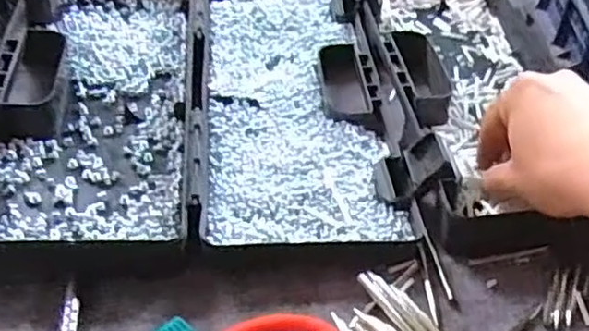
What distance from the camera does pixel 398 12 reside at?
63.1 cm

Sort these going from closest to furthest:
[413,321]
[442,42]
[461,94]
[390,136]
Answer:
[413,321]
[390,136]
[461,94]
[442,42]

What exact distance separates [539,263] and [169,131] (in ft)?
0.889

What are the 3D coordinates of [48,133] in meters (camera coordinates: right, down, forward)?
(-0.171, -0.022, 0.487)

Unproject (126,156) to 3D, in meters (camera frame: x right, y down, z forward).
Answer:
(-0.115, -0.006, 0.478)

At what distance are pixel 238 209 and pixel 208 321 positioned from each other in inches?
3.05

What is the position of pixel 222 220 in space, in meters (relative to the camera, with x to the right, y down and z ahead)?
(-0.044, 0.034, 0.422)

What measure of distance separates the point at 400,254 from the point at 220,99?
17.8 centimetres

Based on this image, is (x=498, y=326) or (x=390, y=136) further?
(x=390, y=136)

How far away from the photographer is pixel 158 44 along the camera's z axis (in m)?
0.575

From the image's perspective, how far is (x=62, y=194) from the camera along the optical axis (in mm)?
444

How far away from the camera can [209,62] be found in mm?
541

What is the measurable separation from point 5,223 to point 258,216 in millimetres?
151

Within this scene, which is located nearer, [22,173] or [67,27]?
[22,173]

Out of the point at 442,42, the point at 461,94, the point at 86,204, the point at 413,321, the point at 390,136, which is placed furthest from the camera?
the point at 442,42

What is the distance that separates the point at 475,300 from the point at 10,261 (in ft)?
0.882

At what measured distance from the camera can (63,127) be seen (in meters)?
0.493

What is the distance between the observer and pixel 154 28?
59.2 centimetres

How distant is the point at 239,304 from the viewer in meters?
0.400

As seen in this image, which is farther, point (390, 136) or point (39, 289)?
point (390, 136)

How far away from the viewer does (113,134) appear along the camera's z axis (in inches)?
19.41

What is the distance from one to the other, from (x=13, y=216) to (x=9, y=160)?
0.166 ft

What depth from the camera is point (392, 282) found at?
0.403 m
